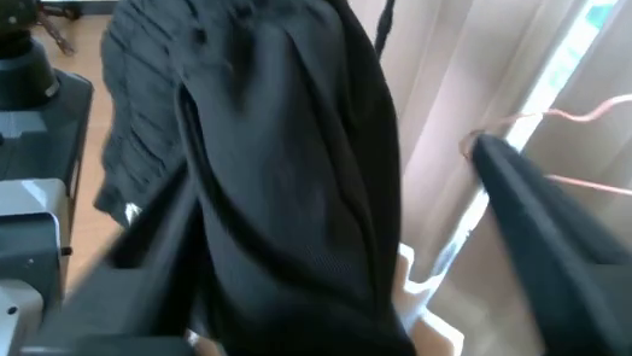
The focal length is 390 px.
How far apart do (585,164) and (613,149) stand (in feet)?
0.198

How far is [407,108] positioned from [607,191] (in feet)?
2.486

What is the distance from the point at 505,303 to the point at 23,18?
107.8 cm

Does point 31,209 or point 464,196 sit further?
point 464,196

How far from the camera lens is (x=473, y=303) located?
111.0 cm

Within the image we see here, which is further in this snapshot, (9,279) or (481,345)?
(481,345)

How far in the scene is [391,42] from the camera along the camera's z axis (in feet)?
4.315

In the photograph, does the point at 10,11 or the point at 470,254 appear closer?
the point at 10,11

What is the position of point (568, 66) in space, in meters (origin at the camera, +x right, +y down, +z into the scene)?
(0.455, -0.200, 0.675)

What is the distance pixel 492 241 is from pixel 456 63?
1.522 ft

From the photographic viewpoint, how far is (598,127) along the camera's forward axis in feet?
2.127

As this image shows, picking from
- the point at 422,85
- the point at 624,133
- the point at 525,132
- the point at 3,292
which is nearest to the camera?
the point at 3,292

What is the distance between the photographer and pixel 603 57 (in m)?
0.608

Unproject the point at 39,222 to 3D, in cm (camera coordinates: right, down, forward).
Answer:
(-30.9, 5.0, 42.9)

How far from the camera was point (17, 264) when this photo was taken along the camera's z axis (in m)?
0.408

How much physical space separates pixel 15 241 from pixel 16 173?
9.0 centimetres

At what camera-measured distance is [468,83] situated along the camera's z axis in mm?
971

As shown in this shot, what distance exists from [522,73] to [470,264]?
0.525 m

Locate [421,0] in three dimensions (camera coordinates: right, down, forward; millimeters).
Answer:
(319, -536, 1140)

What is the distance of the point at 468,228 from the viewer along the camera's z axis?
1.048 meters

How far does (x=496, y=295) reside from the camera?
102.3 cm

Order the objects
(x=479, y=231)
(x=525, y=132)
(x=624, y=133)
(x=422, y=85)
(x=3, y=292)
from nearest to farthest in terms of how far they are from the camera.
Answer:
(x=3, y=292) < (x=624, y=133) < (x=525, y=132) < (x=479, y=231) < (x=422, y=85)

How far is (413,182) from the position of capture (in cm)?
129.8
